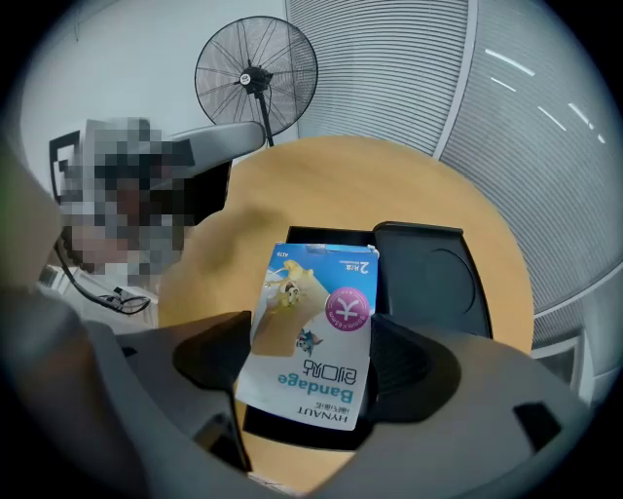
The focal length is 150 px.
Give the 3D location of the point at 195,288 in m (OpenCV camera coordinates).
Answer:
(-0.192, 0.073, 0.203)

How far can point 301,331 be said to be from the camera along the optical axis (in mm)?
85

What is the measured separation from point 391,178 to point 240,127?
402mm

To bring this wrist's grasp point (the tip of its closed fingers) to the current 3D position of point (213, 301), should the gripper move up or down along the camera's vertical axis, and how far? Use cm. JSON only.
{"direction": "down", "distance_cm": 3.3}

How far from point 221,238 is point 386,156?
57.0cm

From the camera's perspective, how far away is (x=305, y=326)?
0.284 feet

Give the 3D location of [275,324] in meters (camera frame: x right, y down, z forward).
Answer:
(-0.023, 0.053, 0.090)

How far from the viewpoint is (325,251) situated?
0.343 feet

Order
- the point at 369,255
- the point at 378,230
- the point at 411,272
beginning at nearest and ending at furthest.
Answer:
the point at 369,255
the point at 411,272
the point at 378,230

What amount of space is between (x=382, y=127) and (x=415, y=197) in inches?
23.92

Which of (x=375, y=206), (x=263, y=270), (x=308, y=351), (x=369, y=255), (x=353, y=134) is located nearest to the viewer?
(x=308, y=351)

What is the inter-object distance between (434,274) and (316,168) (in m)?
0.382

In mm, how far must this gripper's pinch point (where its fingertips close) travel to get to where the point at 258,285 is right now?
122

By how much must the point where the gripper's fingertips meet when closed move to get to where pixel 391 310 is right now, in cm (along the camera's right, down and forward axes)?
(8.2, 0.7, 1.2)

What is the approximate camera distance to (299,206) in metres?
0.303

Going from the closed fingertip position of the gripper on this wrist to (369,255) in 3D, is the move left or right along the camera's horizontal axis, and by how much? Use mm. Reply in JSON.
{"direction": "right", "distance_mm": 49}

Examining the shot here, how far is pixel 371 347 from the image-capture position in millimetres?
74

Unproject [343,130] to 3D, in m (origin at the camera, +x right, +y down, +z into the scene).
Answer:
(0.215, -0.751, 0.805)

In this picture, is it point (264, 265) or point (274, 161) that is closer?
point (264, 265)

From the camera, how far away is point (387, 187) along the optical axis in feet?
1.095

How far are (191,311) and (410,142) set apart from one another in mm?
990

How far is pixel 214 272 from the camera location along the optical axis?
0.220m

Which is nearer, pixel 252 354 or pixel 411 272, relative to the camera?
pixel 252 354

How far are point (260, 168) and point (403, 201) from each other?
1.352ft

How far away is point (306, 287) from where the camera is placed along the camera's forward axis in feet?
0.319

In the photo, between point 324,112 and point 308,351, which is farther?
point 324,112

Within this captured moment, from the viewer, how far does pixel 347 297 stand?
0.298ft
